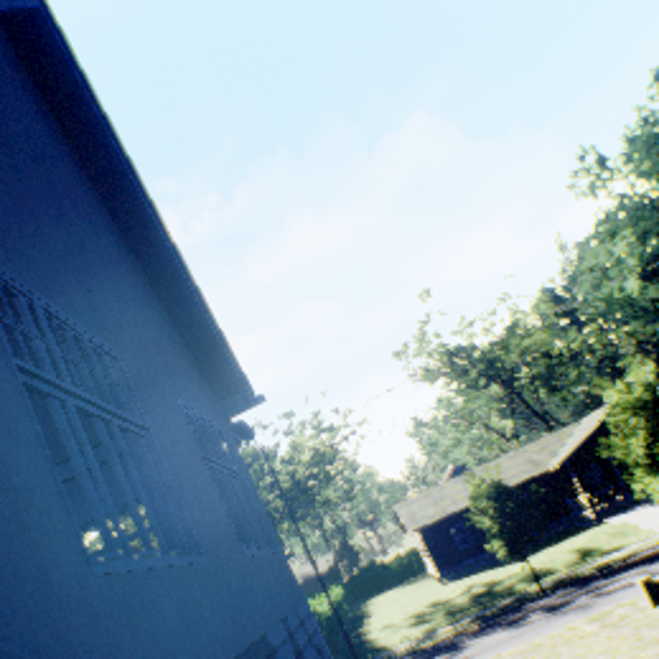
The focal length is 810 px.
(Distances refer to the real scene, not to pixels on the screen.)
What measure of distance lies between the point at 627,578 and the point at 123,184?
1130 inches

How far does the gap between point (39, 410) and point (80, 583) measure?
30.5 ft

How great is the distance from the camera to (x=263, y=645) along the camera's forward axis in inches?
296

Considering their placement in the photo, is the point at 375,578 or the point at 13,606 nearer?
the point at 13,606

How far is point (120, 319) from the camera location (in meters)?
8.28

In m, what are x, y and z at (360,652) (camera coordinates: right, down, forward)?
(1.55, 17.90, 43.59)

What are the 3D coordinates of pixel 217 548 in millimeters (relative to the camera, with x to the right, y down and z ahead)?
(-1098, 2116, 7568)

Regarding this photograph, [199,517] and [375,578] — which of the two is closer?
[199,517]

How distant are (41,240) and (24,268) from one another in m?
1.00

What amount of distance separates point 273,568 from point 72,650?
7.50 m

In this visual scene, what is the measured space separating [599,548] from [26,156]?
4246 centimetres

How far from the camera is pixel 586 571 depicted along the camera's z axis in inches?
1529

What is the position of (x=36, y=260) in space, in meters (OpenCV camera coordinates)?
(-2.22, -0.50, 6.02)

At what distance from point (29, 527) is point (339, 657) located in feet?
145

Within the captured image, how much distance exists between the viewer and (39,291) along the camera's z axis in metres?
5.67

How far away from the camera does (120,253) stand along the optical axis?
1051 cm

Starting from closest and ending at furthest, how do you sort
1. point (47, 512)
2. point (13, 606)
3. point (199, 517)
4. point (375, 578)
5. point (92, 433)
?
point (13, 606), point (47, 512), point (199, 517), point (92, 433), point (375, 578)

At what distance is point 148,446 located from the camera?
698cm

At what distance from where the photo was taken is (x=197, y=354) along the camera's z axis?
1283 cm

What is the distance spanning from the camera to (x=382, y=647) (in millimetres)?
42837

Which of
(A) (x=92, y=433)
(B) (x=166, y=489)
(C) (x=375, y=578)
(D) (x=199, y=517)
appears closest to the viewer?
(B) (x=166, y=489)

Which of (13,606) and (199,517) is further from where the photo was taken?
(199,517)

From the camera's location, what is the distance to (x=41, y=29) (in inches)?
380
